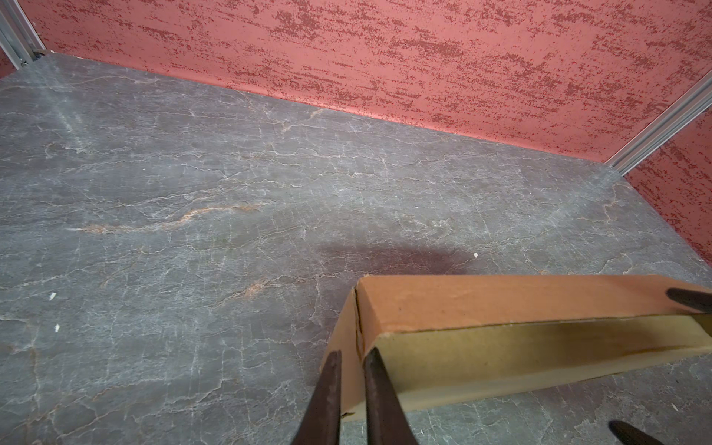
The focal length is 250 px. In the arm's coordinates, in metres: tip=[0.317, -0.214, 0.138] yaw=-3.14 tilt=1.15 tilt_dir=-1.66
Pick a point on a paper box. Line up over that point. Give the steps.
Paper box: pixel (501, 308)
Where the gripper would land: (315, 404)
Error right in the image ≈ 0.060 m
Error up in the image ≈ 0.019 m
Image right, in the arm's axes = (cos(yaw), sin(yaw)) = (cos(-3.14), sin(-3.14)) = (-1.000, -0.002)
Image up, in the arm's axes = (-sin(yaw), cos(yaw)) = (0.002, -1.000)
Move = error right × image right + error up × image up = 0.060 × (-1.000, -0.002) + 0.019 × (0.002, -1.000) = (-0.060, -0.019) m
New position = tip + move = (0.317, -0.214) + (-0.060, -0.019) = (0.257, -0.233) m
Length of the move = √((-0.060)² + (-0.019)²) = 0.063 m
Lined up before the move (within 0.02 m)? 0.063 ≥ 0.02, so no
